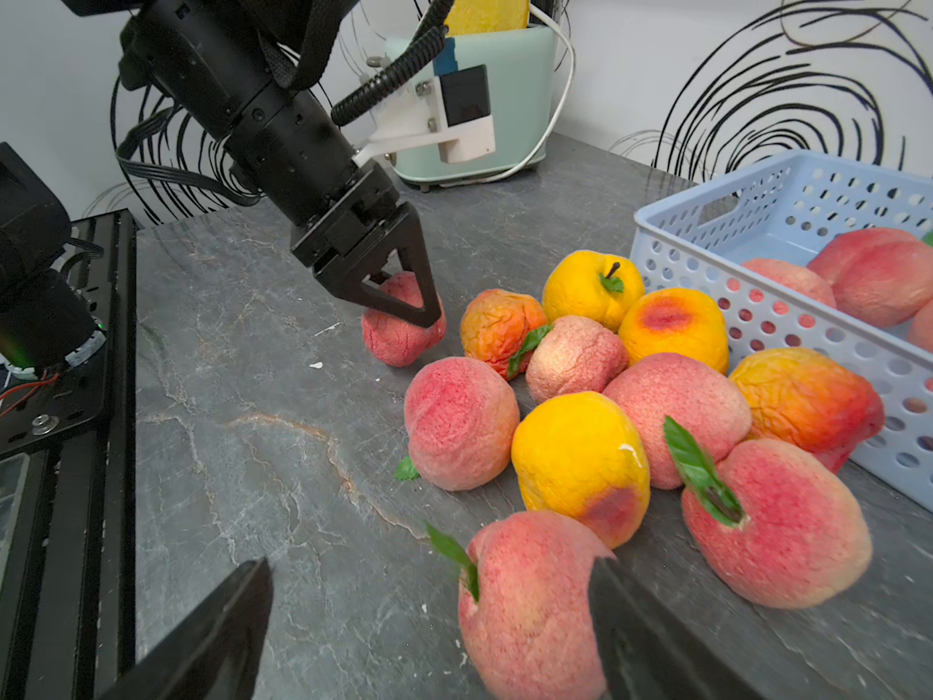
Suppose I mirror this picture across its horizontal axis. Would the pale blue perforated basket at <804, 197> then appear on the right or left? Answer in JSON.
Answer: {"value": "right"}
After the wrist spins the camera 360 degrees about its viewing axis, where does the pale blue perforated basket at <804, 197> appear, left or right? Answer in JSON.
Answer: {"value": "right"}
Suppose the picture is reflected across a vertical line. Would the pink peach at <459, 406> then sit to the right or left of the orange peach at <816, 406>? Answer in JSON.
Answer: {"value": "right"}
